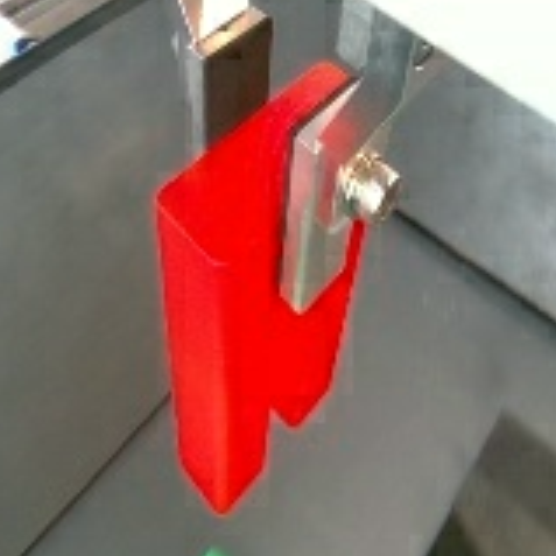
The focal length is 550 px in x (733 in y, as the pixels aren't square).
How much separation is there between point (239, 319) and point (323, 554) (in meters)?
0.282

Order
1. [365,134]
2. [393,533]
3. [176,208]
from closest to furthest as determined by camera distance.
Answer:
[365,134]
[176,208]
[393,533]

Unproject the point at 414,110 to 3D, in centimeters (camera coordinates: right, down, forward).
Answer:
(13.5, -12.4, 57.1)

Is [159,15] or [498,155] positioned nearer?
[159,15]

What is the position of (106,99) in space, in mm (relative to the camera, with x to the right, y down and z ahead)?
(-130, -101, 415)

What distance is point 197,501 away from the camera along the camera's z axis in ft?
1.307

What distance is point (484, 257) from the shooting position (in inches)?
20.98

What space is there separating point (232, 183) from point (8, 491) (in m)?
0.306

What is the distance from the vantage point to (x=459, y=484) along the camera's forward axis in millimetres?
422

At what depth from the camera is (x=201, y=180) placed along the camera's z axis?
14.0 cm

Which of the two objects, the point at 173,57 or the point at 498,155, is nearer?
the point at 173,57

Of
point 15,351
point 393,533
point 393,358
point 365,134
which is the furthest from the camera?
point 393,358

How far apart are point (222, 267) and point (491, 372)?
1.324ft

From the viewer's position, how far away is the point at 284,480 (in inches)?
16.24

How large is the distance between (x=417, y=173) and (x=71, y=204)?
33.7cm

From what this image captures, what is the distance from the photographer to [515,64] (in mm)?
77

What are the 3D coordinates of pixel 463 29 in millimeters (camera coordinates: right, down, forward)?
(25, -25, 79)

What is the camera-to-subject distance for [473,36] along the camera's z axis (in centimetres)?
7.9

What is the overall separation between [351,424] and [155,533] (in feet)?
0.548

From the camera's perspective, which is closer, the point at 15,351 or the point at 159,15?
the point at 15,351

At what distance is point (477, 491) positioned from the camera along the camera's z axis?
41.3 cm

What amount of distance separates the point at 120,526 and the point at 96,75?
253 millimetres

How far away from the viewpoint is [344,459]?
425 millimetres
